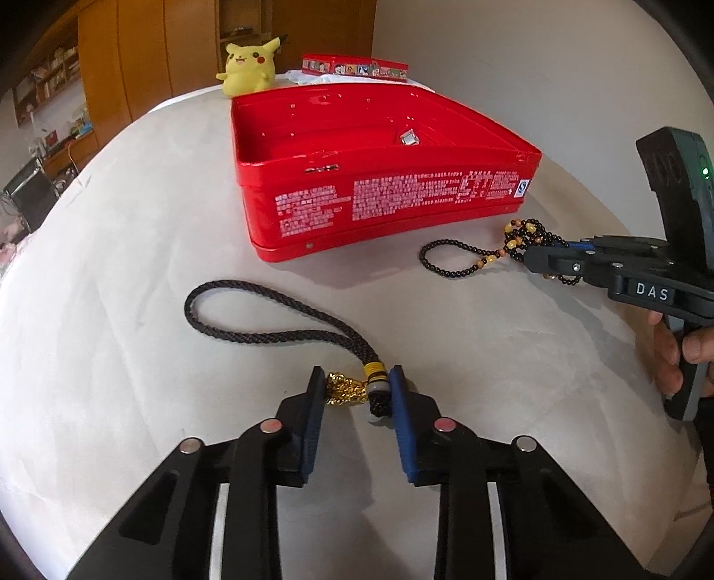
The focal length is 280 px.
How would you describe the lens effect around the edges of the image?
Wide-angle distortion with dark corners
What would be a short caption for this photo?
Gripper holding a corded charm
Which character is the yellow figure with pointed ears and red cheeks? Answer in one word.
Pikachu
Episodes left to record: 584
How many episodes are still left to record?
There are 584 episodes left to record.
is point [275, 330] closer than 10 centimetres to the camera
No
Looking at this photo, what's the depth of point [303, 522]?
That's 8.4 centimetres.
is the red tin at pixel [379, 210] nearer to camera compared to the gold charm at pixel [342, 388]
No
